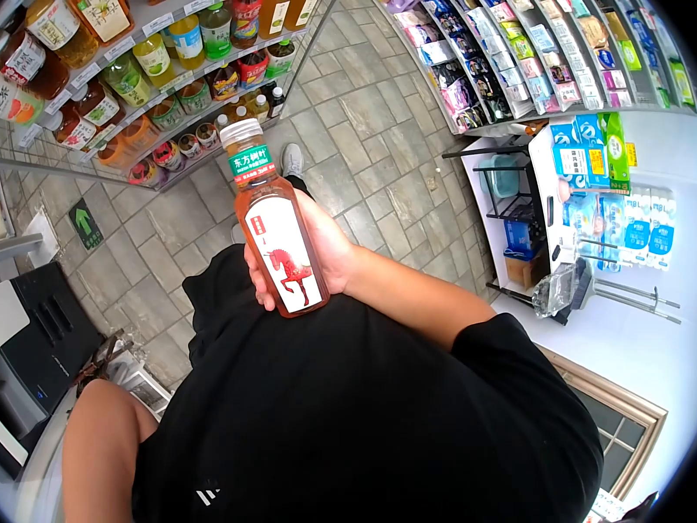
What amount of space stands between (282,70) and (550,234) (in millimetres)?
1514

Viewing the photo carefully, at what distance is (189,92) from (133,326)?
1248 millimetres

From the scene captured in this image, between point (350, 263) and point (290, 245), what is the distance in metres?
0.09

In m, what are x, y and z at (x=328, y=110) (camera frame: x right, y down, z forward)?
(-0.095, -0.829, 1.309)

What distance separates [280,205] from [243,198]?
3.9 cm

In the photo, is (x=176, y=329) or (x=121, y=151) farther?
(x=176, y=329)

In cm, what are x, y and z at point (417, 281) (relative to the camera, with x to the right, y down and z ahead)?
(8.7, 2.5, 32.6)

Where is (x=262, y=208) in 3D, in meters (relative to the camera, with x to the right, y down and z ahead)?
(-0.075, -0.047, 0.224)

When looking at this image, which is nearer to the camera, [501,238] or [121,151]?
[121,151]

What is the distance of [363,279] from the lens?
32.3 centimetres

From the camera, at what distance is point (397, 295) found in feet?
1.06

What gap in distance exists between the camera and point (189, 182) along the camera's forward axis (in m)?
1.11

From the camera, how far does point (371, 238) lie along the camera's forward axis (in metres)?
1.54

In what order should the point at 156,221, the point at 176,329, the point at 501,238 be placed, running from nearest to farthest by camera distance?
the point at 156,221, the point at 176,329, the point at 501,238

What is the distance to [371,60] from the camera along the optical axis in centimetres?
132.8

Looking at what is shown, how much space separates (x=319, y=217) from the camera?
11.12 inches

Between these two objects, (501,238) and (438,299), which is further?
(501,238)

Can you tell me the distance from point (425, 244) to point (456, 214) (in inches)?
13.95

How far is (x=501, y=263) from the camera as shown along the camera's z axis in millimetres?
1842

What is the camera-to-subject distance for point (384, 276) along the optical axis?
0.32 meters

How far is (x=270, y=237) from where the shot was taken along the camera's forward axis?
0.772 ft

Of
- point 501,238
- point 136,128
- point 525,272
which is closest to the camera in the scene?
point 136,128

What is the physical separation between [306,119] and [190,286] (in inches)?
45.16
